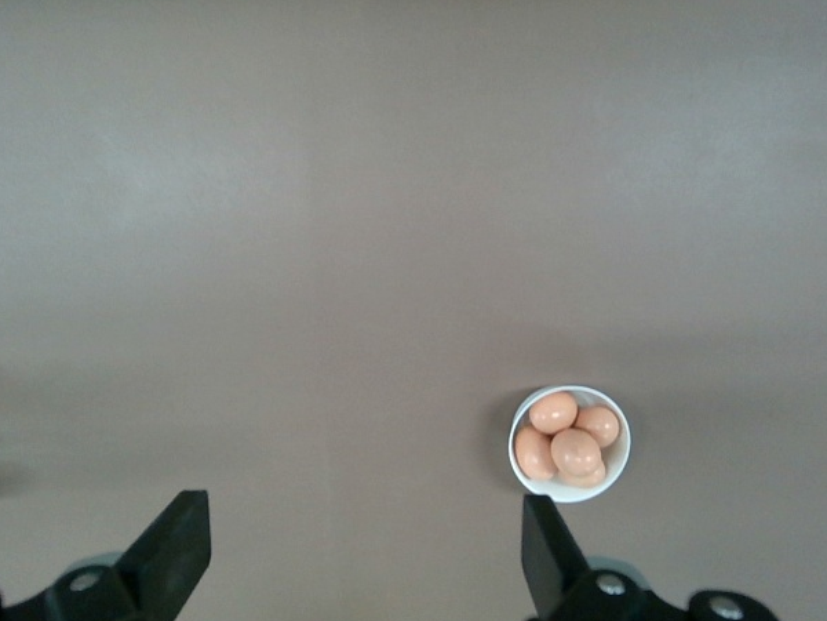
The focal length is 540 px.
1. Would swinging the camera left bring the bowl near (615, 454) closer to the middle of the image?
no
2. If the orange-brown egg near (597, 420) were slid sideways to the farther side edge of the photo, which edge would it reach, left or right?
left
